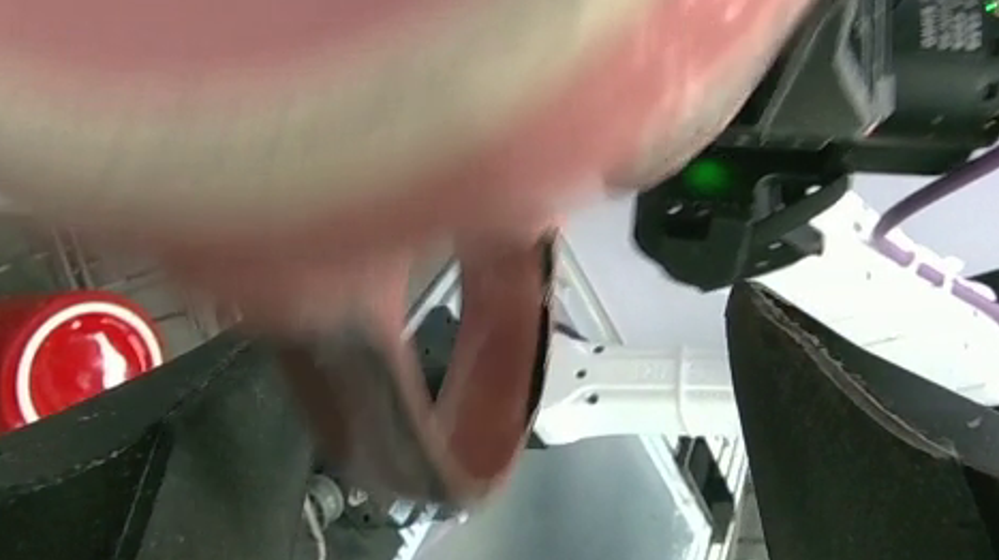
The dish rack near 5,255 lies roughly 16.7 inches from the fingertips.
